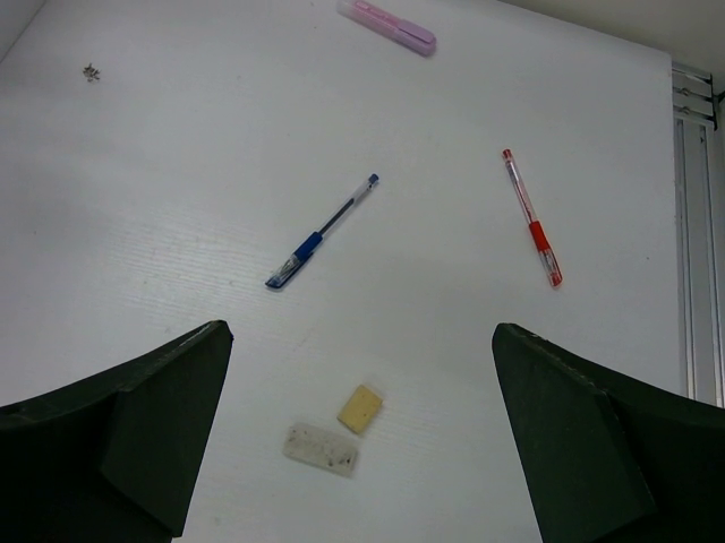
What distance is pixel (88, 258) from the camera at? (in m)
0.369
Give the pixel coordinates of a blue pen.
(323, 232)
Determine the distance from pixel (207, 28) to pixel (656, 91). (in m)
0.514
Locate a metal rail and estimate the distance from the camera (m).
(697, 226), 0.479 metres
